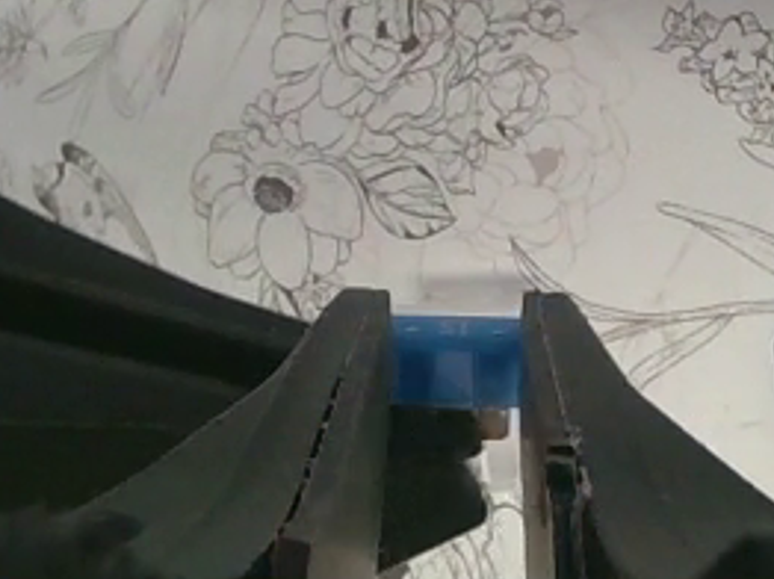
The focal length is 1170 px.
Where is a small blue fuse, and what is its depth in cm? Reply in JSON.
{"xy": [453, 355], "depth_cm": 14.2}
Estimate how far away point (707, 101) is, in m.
0.350
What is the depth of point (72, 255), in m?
0.157
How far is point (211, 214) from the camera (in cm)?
48.2
